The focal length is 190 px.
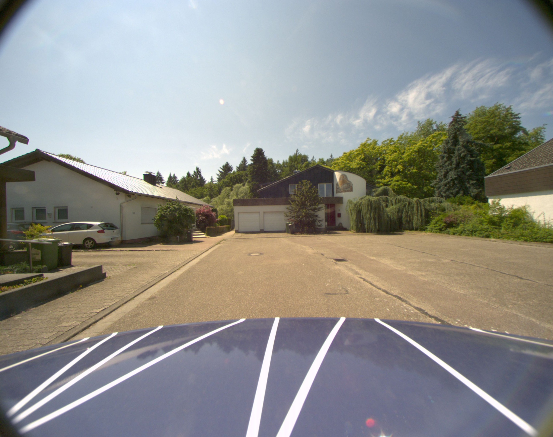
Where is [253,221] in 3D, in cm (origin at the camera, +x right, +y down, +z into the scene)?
(-260, 13, 2088)

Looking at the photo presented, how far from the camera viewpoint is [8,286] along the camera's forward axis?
3.83 meters

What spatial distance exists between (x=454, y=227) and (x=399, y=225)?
4.69m

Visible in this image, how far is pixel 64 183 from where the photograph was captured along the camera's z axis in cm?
1336

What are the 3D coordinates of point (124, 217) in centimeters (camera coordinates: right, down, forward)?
(-1057, -20, 1344)

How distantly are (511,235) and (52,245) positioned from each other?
68.1 ft

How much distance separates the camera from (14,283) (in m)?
3.99

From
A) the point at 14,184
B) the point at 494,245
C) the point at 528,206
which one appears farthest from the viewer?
the point at 528,206

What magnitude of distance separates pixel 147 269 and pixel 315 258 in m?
6.40

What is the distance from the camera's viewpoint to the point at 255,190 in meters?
44.7

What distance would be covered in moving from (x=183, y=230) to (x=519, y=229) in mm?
20464

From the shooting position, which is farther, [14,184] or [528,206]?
[528,206]

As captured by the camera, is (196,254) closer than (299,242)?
Yes

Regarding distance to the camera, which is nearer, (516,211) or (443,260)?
(443,260)

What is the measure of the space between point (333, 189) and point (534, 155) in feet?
48.4

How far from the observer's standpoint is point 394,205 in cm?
1902

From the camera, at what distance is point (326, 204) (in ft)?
67.2

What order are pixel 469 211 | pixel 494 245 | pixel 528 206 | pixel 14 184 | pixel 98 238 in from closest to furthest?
pixel 14 184 → pixel 494 245 → pixel 98 238 → pixel 528 206 → pixel 469 211

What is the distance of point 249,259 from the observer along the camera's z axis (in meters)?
8.30

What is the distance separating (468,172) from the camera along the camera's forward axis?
88.8ft

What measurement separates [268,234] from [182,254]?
998 cm

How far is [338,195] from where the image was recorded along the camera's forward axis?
2139 cm

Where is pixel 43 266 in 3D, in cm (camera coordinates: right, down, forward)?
(-761, 148, 632)
